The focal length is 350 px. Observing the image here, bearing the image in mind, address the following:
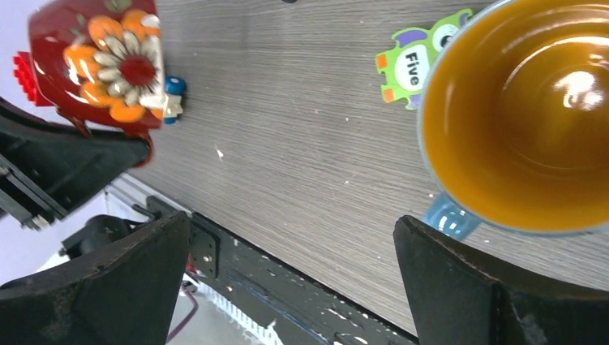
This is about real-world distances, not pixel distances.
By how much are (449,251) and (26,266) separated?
0.82 metres

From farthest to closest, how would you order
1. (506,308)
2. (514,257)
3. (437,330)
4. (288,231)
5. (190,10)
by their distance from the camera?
(190,10), (288,231), (514,257), (437,330), (506,308)

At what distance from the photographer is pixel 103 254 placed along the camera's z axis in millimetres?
96

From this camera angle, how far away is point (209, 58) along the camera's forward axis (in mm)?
420

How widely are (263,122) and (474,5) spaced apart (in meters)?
0.22

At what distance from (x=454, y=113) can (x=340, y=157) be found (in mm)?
169

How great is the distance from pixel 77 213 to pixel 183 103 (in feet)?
1.40

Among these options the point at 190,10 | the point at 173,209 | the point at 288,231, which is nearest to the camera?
the point at 288,231

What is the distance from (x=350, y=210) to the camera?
0.32 meters

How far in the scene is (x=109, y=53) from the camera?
0.23m

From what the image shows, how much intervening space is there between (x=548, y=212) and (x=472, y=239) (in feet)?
0.42

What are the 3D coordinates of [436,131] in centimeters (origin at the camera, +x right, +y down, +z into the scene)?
(5.5, -1.7, 14.8)

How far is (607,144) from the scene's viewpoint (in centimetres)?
19.0

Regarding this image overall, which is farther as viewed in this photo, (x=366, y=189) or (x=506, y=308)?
(x=366, y=189)

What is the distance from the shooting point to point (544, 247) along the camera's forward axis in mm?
226

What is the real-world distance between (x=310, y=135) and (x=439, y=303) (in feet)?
0.81

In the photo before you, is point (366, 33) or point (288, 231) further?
point (288, 231)

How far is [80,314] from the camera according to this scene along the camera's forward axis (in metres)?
0.07

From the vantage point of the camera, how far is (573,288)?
7.6 centimetres

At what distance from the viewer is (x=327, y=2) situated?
11.78 inches

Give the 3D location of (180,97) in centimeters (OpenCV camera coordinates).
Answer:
(-16.4, -10.0, 46.2)

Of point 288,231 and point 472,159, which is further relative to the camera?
point 288,231

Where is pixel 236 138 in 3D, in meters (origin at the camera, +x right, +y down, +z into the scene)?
(-0.081, -0.040, 0.416)
